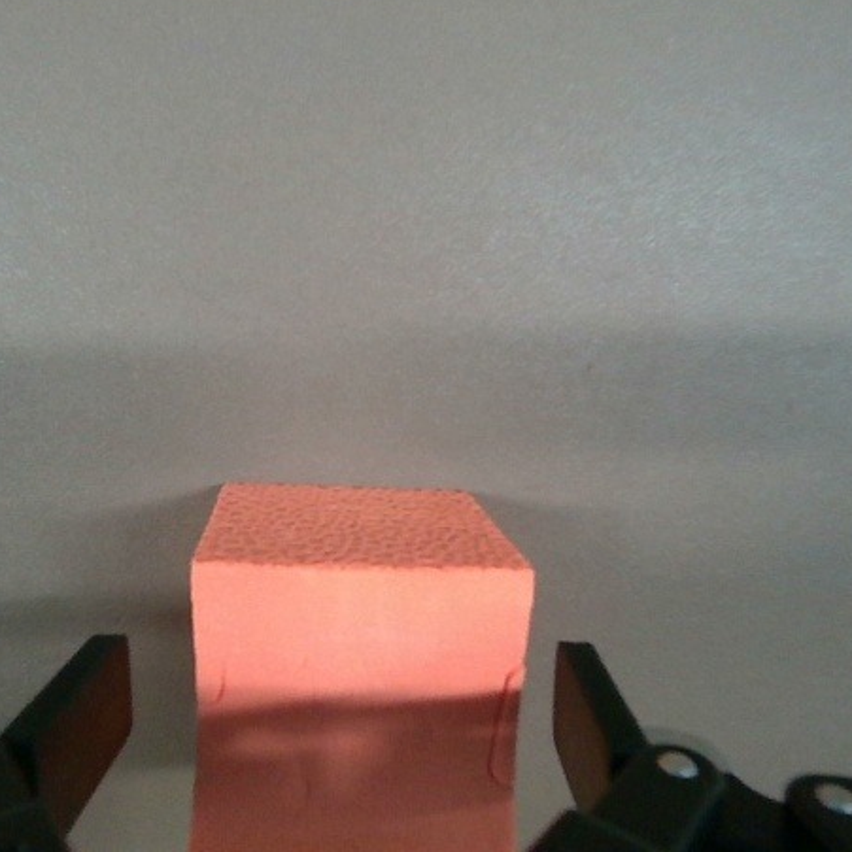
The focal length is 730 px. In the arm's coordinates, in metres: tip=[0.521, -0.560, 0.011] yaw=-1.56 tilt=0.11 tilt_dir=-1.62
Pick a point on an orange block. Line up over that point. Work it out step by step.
Orange block: at (361, 647)
Where the gripper would land: (343, 683)
Error right in the picture ≈ 0.001 m
Error up in the picture ≈ 0.027 m
Picture right, in the arm's axes = (cos(yaw), sin(yaw)) = (cos(-1.56), sin(-1.56)) = (0.011, -1.000)
Picture up, in the arm's axes = (-sin(yaw), cos(yaw)) = (1.000, 0.011)
Move = error right × picture right + error up × picture up = 0.001 × (0.011, -1.000) + 0.027 × (1.000, 0.011) = (0.027, -0.001) m
New position = tip + move = (0.521, -0.560) + (0.027, -0.001) = (0.548, -0.561) m
Distance to move = √(0.027² + (-0.001)²) = 0.027 m
Already lined up (within 0.02 m)? 0.027 ≥ 0.02, so no
